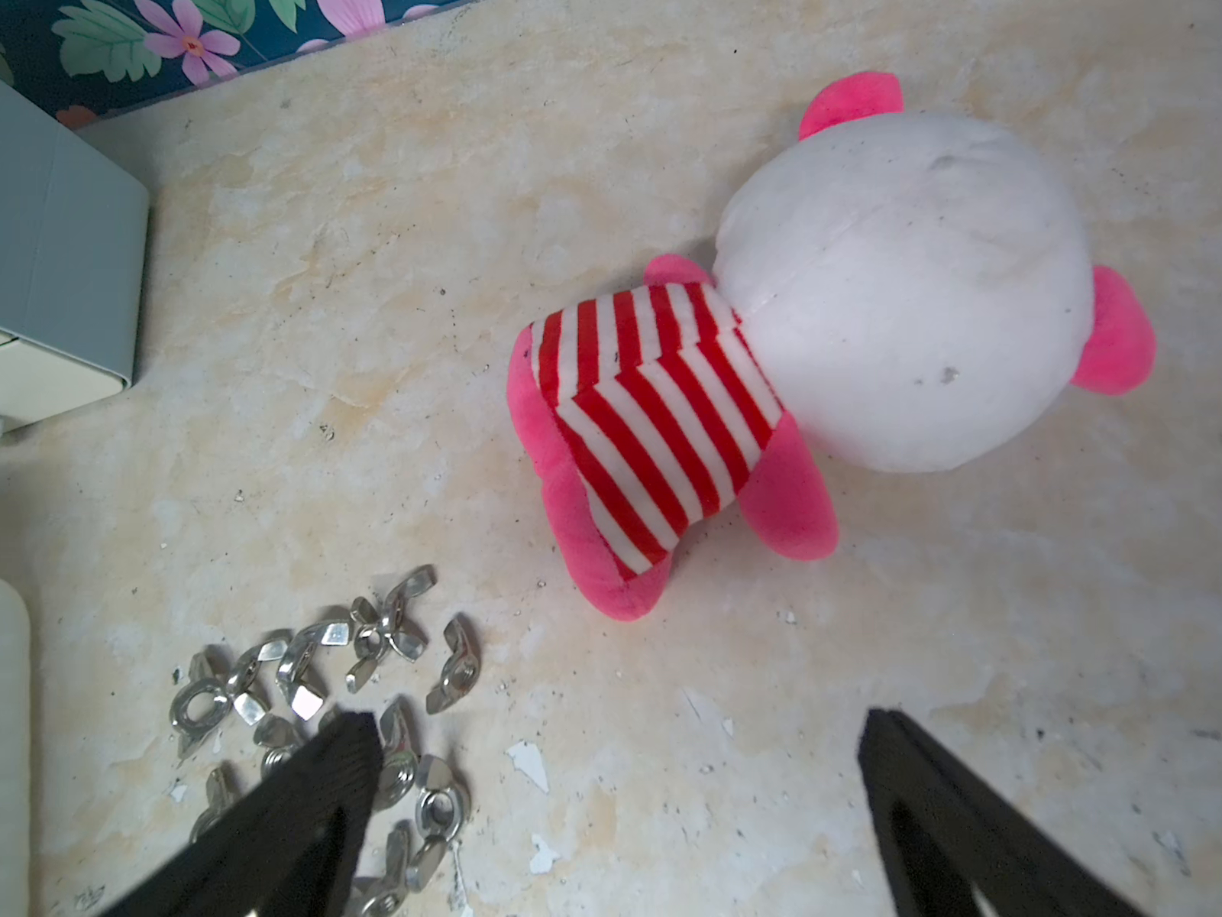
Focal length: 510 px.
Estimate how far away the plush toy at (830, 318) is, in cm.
14.2
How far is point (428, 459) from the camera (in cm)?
24.3
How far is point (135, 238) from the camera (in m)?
0.299
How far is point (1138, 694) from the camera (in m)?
0.167
